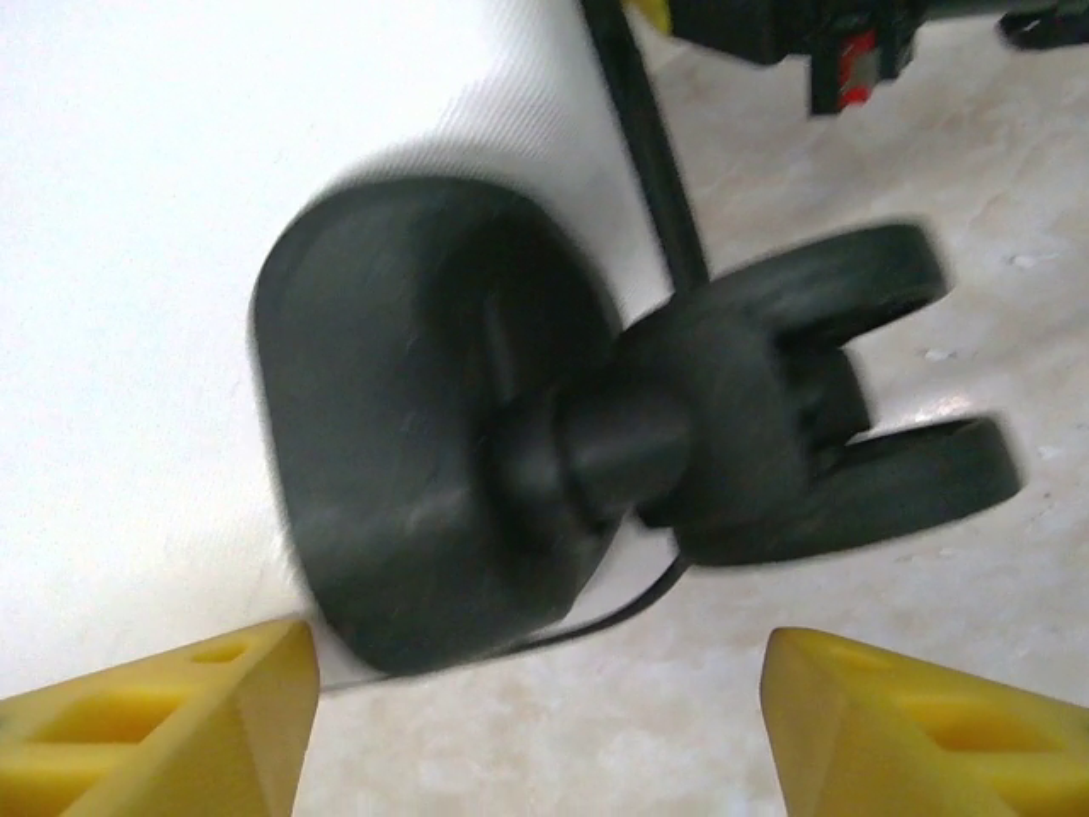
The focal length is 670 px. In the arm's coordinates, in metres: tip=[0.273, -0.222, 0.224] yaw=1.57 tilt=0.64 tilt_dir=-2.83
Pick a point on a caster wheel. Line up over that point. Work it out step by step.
Caster wheel: at (851, 411)
Spot straight below the gripper: (645, 562)
Gap right in the image ≈ 0.042 m
Gap up in the image ≈ 0.033 m
Image right, in the arm's axes = (cos(yaw), sin(yaw)) = (cos(1.57), sin(1.57)) = (0.001, 1.000)
Image up, in the arm's axes = (-sin(yaw), cos(yaw)) = (-1.000, 0.001)
Move = gap right × image right + gap up × image up = 0.042 × (0.001, 1.000) + 0.033 × (-1.000, 0.001) = (-0.033, 0.042) m
Target = tip + move = (0.273, -0.222) + (-0.033, 0.042) = (0.240, -0.180) m
Length of the move = √((-0.033)² + 0.042²) = 0.053 m
Lined up before moving (within 0.02 m)? 0.053 ≥ 0.02, so no
